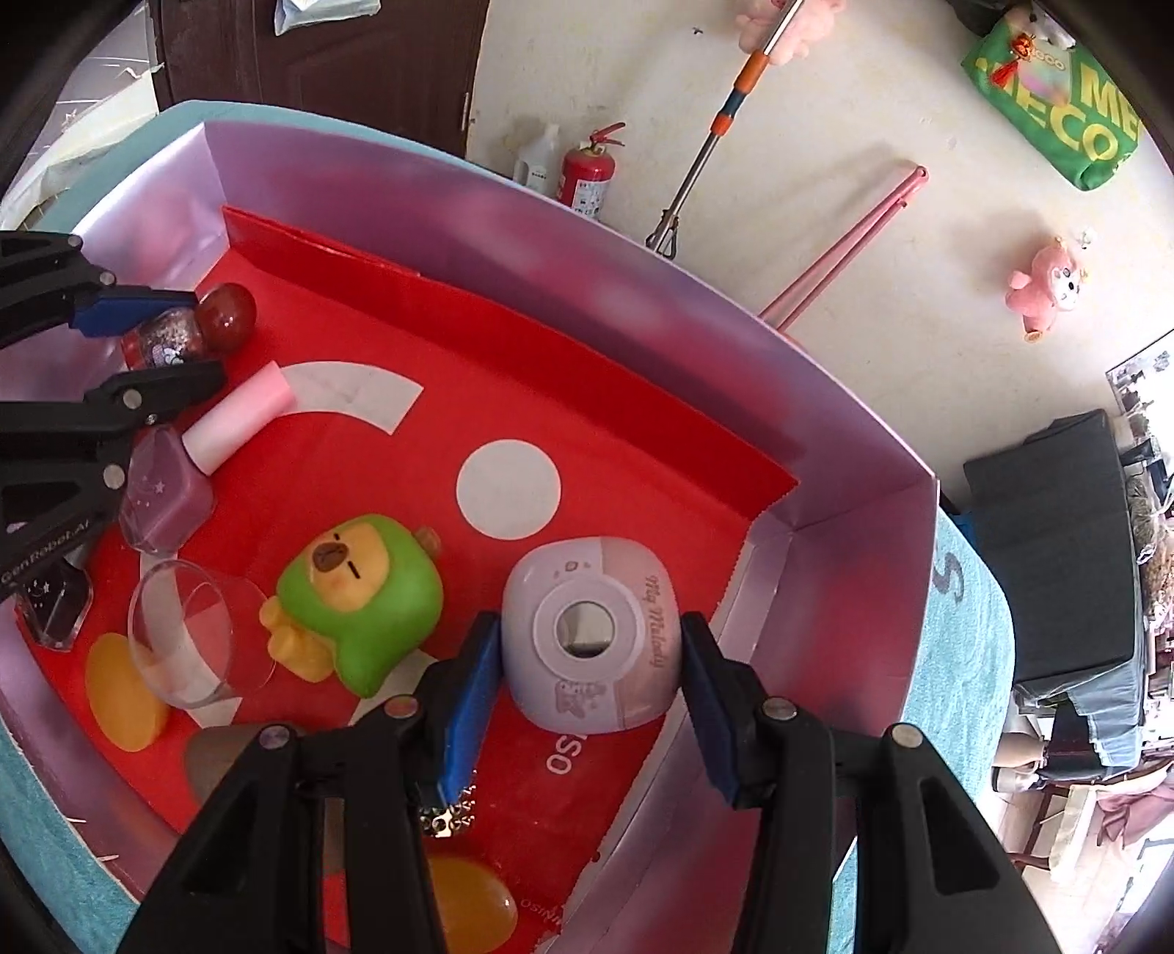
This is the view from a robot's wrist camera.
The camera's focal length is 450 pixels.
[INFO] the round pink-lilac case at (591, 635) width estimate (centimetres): 4.2
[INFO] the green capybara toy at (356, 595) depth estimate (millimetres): 87
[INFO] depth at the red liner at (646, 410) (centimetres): 13.1
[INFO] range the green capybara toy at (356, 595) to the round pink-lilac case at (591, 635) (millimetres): 54
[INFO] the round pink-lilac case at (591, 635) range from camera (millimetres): 101
